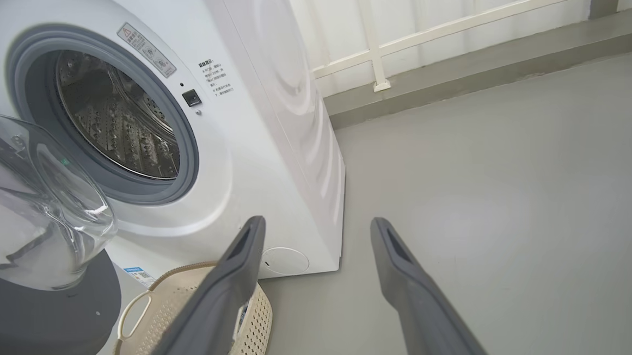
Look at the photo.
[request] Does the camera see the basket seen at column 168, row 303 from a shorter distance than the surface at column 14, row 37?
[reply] Nope
